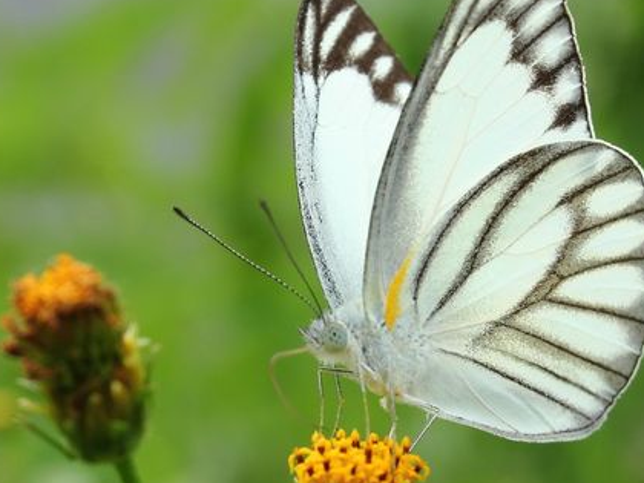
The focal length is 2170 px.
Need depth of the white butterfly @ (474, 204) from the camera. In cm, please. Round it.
19 centimetres

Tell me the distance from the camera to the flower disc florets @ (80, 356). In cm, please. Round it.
15 centimetres

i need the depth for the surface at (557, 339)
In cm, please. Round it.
18 centimetres

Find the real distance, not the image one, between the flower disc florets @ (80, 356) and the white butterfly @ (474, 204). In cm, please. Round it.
5 centimetres

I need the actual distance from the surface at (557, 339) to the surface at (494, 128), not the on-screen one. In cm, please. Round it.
2 centimetres

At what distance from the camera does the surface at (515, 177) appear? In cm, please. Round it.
18 centimetres

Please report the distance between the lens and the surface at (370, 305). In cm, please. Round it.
18 centimetres

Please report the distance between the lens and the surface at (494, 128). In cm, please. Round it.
19 centimetres

